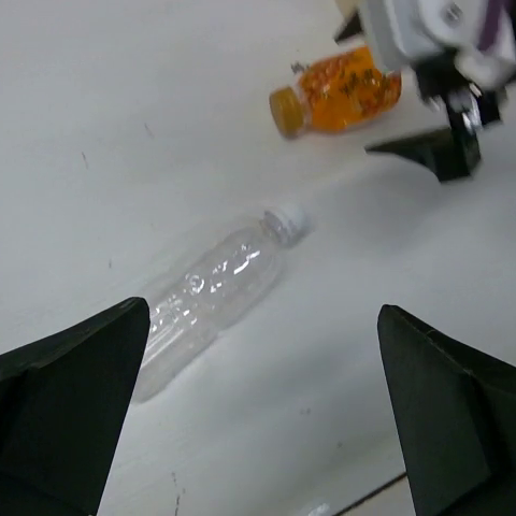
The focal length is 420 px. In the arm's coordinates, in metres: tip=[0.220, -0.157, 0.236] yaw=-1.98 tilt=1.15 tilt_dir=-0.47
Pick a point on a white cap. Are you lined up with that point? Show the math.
White cap: pixel (286, 223)
Where the gripper would land, going straight down: (237, 349)
Offset right in the picture: about 0.035 m
Offset up in the picture: about 0.101 m
Picture right, in the arm's axes = (cos(yaw), sin(yaw)) = (cos(-1.98), sin(-1.98)) = (-0.398, -0.917)
Picture up, in the arm's axes = (-sin(yaw), cos(yaw)) = (0.917, -0.398)
Move = offset right * picture right + offset up * picture up = 0.035 * (-0.398, -0.917) + 0.101 * (0.917, -0.398) = (0.079, -0.072) m
New position = tip + move = (0.220, -0.157) + (0.079, -0.072) = (0.299, -0.229) m
Length of the move = sqrt(0.079^2 + (-0.072)^2) = 0.107 m
Lined up (within 0.02 m)? 0.107 >= 0.02, so no
